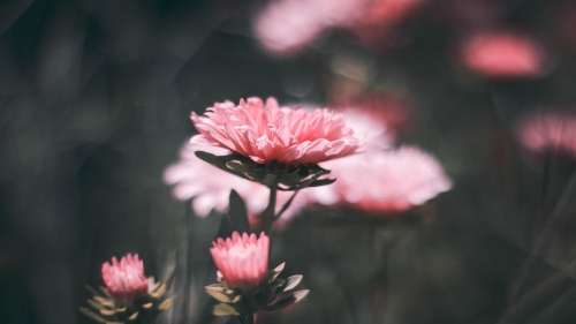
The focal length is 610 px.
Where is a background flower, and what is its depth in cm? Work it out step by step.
Position in the image: (387, 180)
Opposite edges: (332, 185), (447, 178)
Apparent size = sqrt((447 - 332)^2 + (185 - 178)^2) = 115 px
Actual size: about 6.1 cm
Depth = focal length * actual size / apparent size = 610 * 6.1 / 115 = 32.4 cm
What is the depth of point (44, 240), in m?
0.40
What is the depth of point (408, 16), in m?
0.42
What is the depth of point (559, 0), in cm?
43.8
